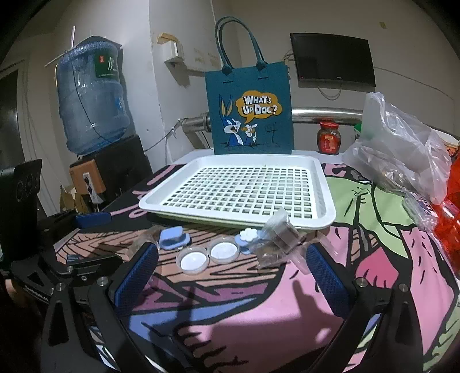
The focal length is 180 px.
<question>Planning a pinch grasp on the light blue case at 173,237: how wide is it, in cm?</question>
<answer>3.0 centimetres or so.</answer>
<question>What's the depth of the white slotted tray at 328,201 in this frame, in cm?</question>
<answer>About 22.2 centimetres.</answer>
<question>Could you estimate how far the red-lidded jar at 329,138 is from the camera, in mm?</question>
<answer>Approximately 467 millimetres.</answer>
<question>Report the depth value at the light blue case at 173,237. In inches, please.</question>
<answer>The camera is 8.5 inches from the light blue case at 173,237.</answer>
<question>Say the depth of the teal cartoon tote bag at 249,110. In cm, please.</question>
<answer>Roughly 50.0 centimetres from the viewpoint.</answer>
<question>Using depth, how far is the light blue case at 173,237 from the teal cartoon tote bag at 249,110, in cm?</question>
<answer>roughly 44.0 centimetres</answer>
